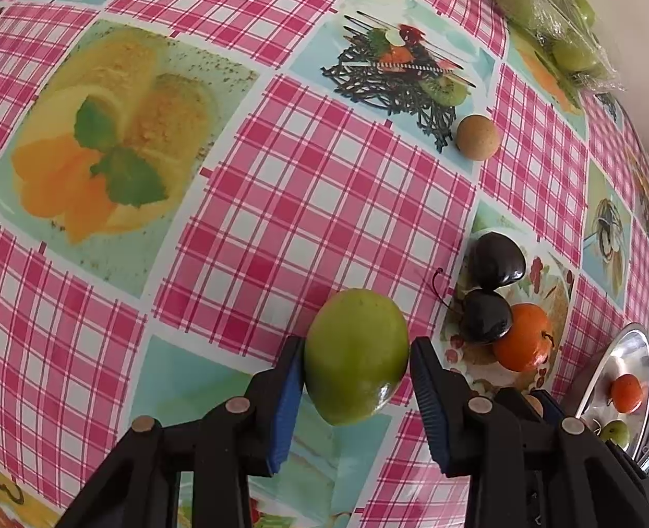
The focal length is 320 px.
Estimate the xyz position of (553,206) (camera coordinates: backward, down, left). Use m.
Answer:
(-0.188, -0.043, -0.167)

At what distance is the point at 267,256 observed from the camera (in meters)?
0.130

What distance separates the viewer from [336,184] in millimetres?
140

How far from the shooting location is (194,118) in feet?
0.407

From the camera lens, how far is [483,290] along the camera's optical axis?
0.142 metres

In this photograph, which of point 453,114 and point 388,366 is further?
point 453,114

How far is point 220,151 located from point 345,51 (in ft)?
0.292

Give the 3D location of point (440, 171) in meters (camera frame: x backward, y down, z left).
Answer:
(-0.157, -0.049, -0.061)

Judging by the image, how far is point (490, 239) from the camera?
145 mm

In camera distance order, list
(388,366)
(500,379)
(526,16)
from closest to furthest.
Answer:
(388,366)
(500,379)
(526,16)

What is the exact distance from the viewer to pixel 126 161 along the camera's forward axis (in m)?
0.114

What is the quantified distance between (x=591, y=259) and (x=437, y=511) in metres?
0.229

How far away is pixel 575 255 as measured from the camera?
192mm

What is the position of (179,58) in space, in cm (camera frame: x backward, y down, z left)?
(-12.2, -10.0, 7.4)

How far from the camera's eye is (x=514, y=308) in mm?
145

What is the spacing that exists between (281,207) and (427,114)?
99 millimetres

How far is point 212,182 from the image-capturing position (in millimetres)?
125

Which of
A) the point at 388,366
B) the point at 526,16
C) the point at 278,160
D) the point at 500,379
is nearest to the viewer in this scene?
the point at 388,366

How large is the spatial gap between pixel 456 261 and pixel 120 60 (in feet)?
0.674

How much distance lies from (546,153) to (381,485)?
0.819 ft
